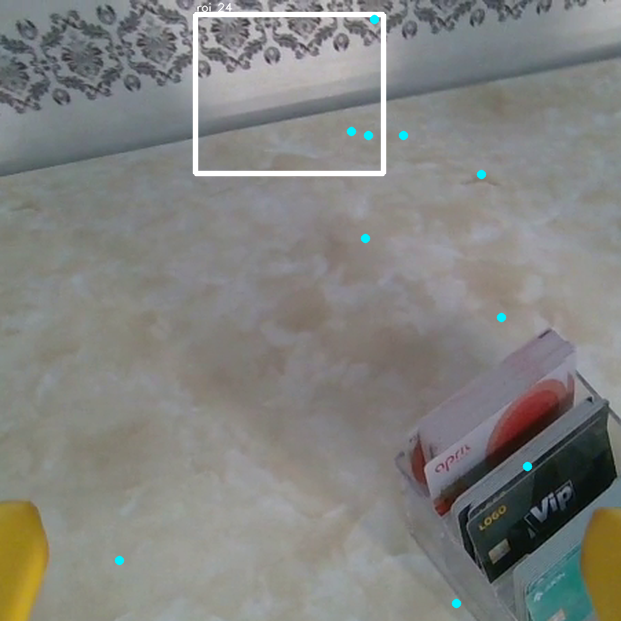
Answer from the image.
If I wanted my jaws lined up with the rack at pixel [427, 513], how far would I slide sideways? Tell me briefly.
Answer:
For the rack at pixel [427, 513]: 5.4 cm to the right.
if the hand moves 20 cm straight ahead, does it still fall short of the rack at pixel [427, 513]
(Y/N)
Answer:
N
